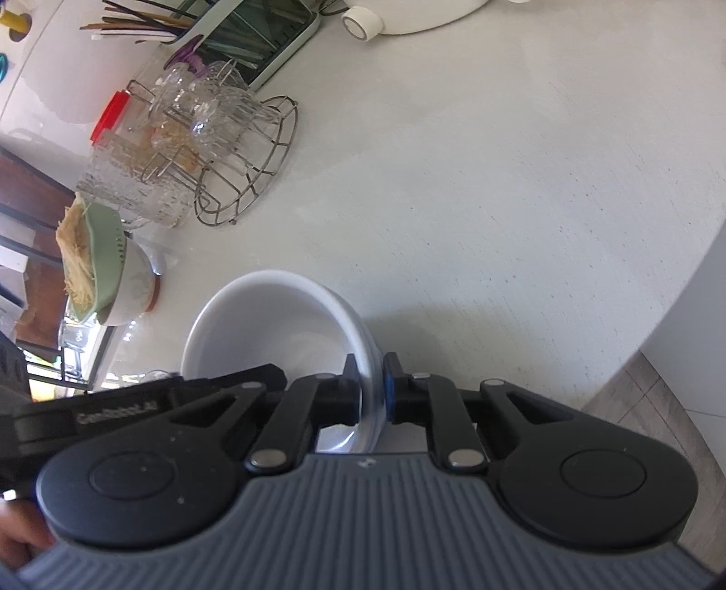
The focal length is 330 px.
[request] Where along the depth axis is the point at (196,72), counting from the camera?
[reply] Maybe 11.4 inches.
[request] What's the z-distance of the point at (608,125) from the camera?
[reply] 6.0 inches.
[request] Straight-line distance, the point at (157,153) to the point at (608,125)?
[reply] Roughly 16.6 inches in a straight line.
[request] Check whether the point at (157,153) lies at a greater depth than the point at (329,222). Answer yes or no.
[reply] yes
